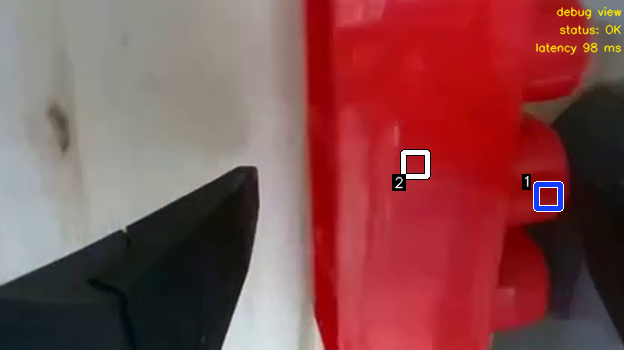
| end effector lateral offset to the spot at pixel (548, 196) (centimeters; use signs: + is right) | 3 |
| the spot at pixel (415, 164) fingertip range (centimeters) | 2 |
